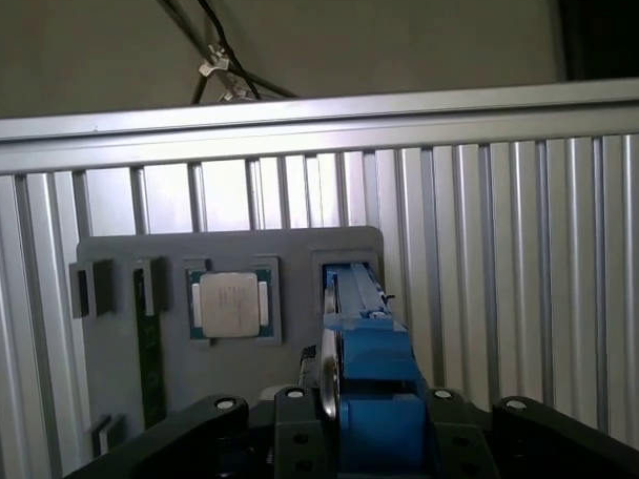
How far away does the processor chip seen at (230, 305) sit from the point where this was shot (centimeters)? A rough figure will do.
About 27 cm.
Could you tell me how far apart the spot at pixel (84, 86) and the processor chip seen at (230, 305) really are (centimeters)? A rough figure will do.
It's about 108 cm.
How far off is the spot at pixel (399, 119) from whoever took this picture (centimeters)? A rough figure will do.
It's about 29 cm away.
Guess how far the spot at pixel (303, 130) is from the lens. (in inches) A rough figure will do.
It's roughly 11 in from the lens.
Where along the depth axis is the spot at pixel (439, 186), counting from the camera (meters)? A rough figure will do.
About 0.29 m from the camera.
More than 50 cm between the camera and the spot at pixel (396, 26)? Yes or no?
yes
